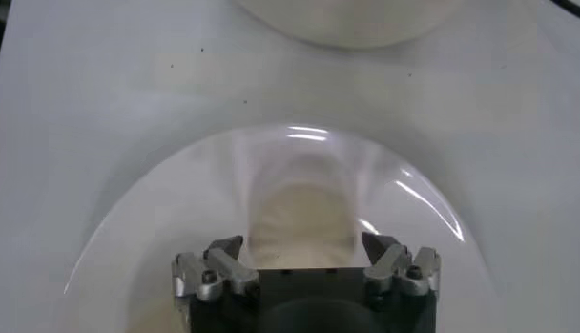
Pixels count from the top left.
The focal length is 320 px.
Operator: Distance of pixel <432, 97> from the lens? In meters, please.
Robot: 0.293
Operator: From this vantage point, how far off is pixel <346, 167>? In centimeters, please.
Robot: 25.7
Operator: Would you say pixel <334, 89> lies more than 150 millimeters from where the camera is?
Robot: yes
